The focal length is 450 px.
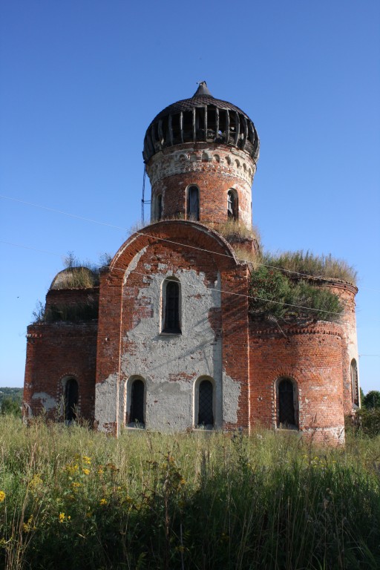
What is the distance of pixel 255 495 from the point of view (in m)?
4.68

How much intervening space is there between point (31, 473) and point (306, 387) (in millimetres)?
8289

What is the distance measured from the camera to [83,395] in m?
14.2

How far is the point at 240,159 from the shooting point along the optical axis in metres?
18.8

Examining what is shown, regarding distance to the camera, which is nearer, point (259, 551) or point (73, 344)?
point (259, 551)

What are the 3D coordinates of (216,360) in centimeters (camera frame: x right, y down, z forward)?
(77, 219, 1309)

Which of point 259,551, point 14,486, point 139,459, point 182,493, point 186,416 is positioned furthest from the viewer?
point 186,416

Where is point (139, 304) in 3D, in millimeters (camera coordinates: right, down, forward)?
(-1601, 619, 14148)

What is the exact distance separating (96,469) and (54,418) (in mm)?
8818

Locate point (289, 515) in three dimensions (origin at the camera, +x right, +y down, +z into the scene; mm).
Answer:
(981, 2264, 4414)

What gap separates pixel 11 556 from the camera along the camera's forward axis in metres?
4.44

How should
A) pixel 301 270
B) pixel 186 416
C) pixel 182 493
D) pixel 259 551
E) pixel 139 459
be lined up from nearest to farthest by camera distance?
pixel 259 551 < pixel 182 493 < pixel 139 459 < pixel 186 416 < pixel 301 270

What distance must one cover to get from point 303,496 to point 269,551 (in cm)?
75

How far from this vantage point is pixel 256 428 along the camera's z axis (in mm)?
12430

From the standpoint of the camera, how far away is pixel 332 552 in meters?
4.20

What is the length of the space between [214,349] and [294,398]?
2616 millimetres

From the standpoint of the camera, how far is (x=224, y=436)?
39.7 feet

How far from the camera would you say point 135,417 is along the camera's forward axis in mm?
13633

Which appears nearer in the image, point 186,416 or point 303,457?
point 303,457

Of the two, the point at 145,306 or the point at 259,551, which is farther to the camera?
the point at 145,306

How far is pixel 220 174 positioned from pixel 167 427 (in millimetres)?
10235

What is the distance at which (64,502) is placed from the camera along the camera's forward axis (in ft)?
16.7

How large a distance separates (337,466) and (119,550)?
286 cm
